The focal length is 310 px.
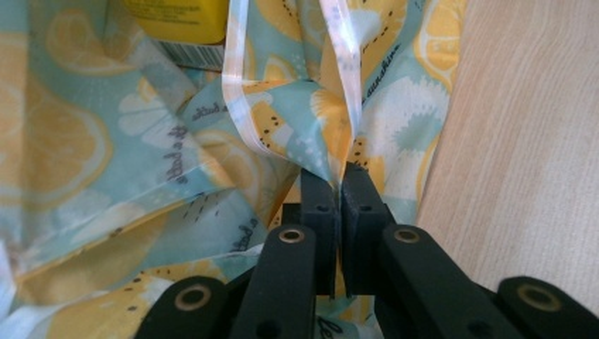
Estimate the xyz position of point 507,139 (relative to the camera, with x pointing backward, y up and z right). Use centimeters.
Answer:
(-13.9, 1.4, 9.5)

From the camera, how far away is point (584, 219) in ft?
0.413

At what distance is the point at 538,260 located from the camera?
123mm

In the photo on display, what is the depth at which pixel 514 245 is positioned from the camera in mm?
126

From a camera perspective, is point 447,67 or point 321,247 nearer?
point 321,247

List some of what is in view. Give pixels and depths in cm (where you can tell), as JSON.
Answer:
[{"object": "box", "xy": [178, 19], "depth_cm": 12.9}, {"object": "cloth", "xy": [106, 141]}]

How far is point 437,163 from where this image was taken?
140mm

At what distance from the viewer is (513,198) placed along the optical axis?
0.131 meters

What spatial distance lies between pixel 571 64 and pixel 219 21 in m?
0.165

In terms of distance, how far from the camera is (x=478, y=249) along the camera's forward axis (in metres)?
0.127

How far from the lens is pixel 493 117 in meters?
0.142

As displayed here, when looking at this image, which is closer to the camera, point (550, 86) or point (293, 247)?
point (293, 247)

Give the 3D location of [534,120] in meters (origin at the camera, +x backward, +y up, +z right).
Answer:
(-0.140, 0.023, 0.108)

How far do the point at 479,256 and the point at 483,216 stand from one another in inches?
0.66

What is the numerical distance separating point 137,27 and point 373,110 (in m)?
0.116

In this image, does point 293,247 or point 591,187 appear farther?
point 591,187

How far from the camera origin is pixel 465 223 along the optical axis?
13.0cm
